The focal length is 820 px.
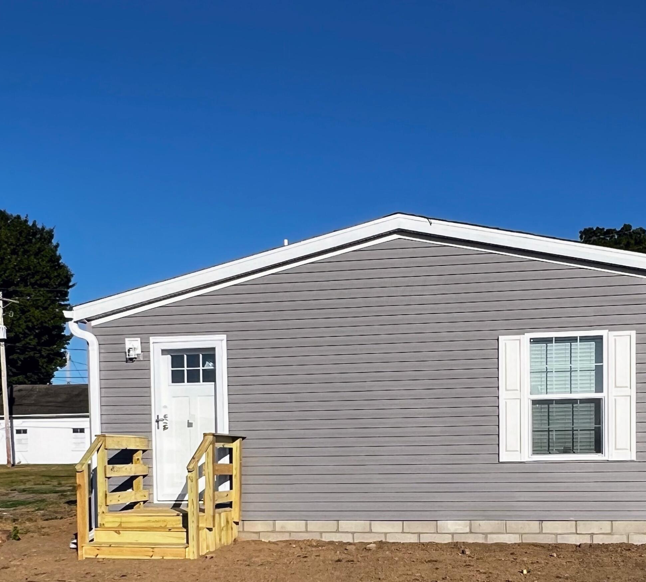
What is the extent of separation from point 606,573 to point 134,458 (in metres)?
5.19

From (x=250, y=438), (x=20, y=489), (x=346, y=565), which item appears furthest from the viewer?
(x=20, y=489)

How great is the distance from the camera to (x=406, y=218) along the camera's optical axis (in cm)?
897

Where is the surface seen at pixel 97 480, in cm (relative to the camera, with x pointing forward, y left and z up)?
(863, 233, -198)

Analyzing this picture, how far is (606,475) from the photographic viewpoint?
8.43 m

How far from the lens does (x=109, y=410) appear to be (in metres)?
9.60

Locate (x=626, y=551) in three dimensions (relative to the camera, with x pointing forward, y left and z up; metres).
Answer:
(8.01, -3.01, -2.59)

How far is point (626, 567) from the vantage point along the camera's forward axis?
7.32 meters

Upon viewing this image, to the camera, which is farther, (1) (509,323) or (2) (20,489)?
(2) (20,489)

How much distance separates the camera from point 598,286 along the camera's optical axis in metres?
8.54

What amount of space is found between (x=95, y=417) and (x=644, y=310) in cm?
622

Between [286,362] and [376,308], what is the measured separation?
3.86ft

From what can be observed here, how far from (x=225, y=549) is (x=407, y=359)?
2.77m

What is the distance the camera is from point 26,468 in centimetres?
3094

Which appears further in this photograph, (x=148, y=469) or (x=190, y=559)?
(x=148, y=469)

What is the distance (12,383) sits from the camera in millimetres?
42753

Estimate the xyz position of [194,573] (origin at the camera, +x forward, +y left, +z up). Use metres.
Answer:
(7.48, 1.16, -2.56)

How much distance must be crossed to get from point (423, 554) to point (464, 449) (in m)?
1.21

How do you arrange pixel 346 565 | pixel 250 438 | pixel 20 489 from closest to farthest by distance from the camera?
pixel 346 565, pixel 250 438, pixel 20 489

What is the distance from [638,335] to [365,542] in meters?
3.66

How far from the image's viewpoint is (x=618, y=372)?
331 inches

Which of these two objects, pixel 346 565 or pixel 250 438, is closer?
pixel 346 565

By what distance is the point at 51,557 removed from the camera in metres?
8.44
